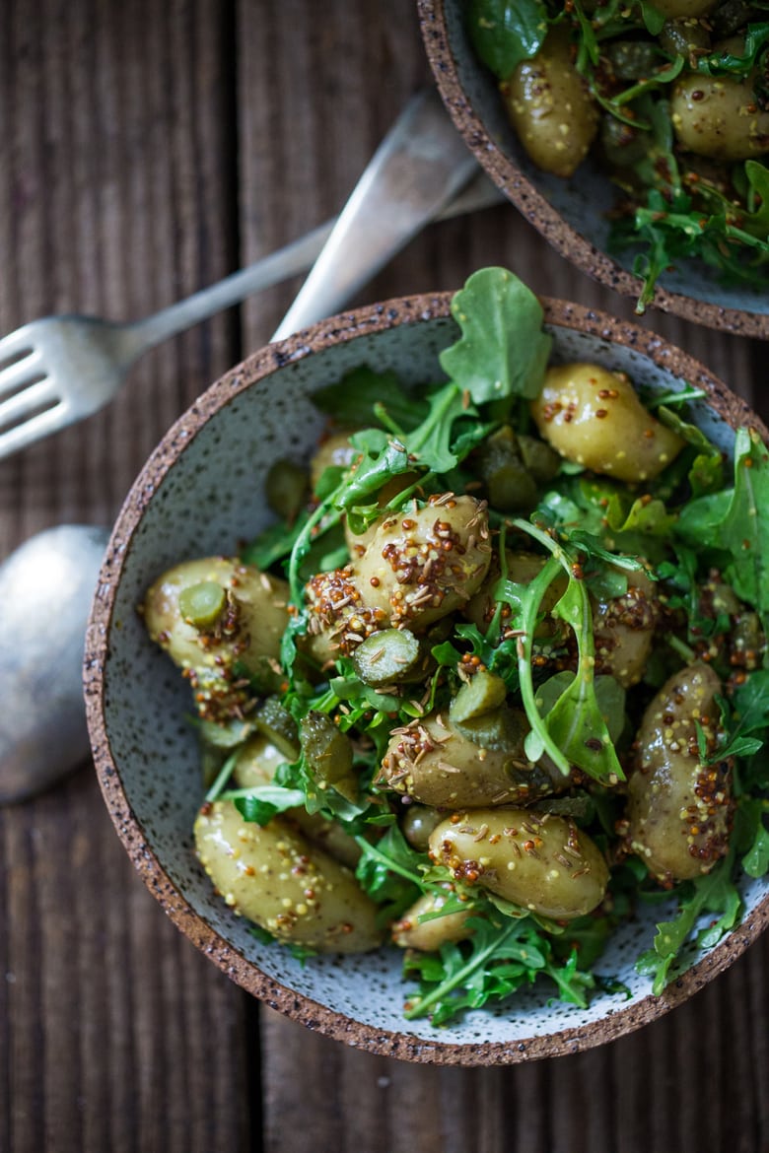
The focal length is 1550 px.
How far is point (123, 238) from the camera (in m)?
0.470
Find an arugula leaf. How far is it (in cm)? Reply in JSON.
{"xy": [580, 698], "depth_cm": 35.2}
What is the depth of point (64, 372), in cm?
45.1
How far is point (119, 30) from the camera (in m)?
0.470
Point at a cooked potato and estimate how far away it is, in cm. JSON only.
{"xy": [680, 781], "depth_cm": 36.9}
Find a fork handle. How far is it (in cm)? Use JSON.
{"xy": [274, 272], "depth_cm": 45.0}
